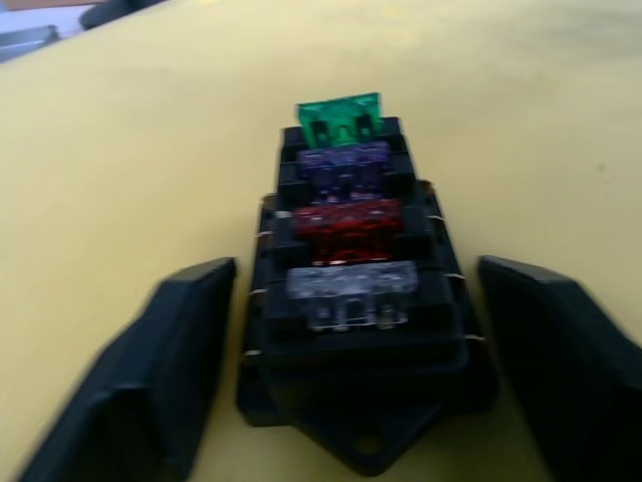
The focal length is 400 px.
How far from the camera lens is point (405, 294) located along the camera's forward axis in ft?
0.222

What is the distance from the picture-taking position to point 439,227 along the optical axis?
0.339 ft

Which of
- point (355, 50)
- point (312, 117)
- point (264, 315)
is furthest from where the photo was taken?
point (355, 50)

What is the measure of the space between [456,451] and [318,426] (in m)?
0.026

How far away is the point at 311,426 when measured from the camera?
0.073m

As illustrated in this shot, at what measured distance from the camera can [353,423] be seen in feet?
0.237

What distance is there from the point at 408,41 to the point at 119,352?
19.7 centimetres

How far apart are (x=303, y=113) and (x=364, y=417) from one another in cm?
7.3

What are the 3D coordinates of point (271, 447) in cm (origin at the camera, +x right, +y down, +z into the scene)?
(-1.0, 4.1, 7.7)

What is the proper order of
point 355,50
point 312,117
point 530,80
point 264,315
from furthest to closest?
1. point 355,50
2. point 530,80
3. point 312,117
4. point 264,315

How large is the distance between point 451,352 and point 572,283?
0.027 metres

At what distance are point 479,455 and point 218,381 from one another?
2.17 inches

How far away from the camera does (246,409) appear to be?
7.7cm

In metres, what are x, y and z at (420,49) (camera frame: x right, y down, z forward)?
(0.048, -0.093, 0.192)

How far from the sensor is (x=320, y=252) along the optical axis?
0.274 feet

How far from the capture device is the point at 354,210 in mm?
83

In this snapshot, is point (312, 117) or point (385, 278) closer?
point (385, 278)

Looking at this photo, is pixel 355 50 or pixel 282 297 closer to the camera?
pixel 282 297

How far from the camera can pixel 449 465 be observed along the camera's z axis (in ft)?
0.234

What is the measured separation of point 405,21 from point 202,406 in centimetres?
22.1

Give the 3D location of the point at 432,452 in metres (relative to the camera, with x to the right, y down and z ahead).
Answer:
(0.021, 0.040, 0.073)

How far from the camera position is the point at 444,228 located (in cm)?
10.3
